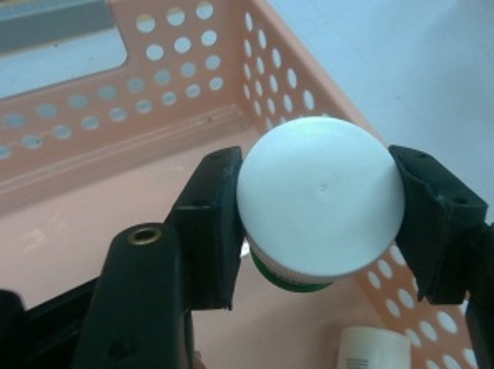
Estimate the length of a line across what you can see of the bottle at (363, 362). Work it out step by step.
Actual span ≈ 3.0 cm
Endpoints: (336, 362), (410, 362)
Apparent span = 410 - 336 = 74 px
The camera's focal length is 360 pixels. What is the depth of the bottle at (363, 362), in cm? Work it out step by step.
Distance from the camera = focal length × actual span / apparent span = 360 × 3.0 / 74 = 14.6 cm
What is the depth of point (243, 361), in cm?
16.7
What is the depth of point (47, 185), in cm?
20.0
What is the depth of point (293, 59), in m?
0.16
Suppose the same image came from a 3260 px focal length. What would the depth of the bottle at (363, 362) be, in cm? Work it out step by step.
Distance from the camera = focal length × actual span / apparent span = 3260 × 3.0 / 74 = 132.2 cm
